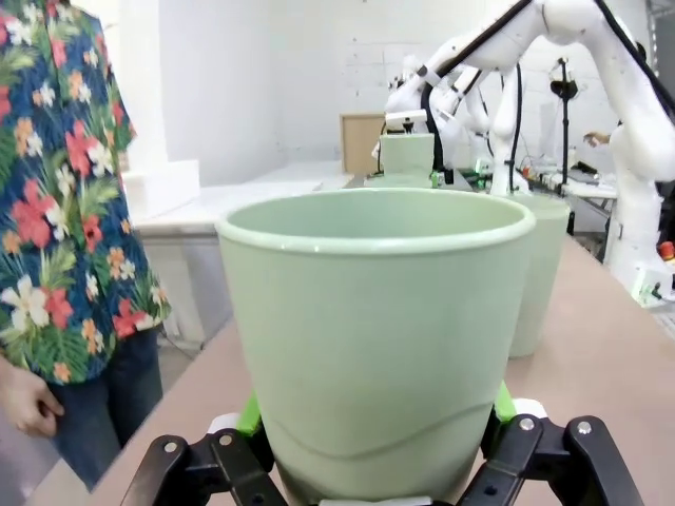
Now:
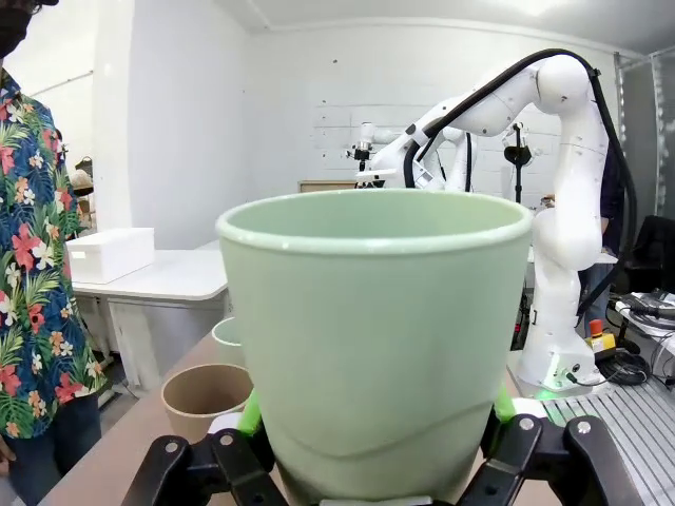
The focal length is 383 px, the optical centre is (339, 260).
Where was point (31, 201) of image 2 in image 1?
[86, 99]
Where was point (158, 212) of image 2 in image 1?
[195, 150]
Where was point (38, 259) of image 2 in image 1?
[95, 164]
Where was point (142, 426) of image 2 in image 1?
[244, 343]
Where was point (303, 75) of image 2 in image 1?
[332, 14]
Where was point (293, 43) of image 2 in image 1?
out of view
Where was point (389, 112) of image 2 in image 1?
[422, 50]
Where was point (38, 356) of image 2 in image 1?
[93, 279]
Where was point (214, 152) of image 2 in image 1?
[246, 91]
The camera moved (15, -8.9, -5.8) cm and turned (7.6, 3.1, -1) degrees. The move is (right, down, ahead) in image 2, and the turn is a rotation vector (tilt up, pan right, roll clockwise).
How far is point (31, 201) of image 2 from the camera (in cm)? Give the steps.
In image 1: (86, 99)
Lens distortion: too large to triangulate
Depth: about 54.4 cm
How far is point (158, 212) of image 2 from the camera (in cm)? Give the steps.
In image 1: (195, 150)
Lens distortion: too large to triangulate
Depth: about 207.8 cm
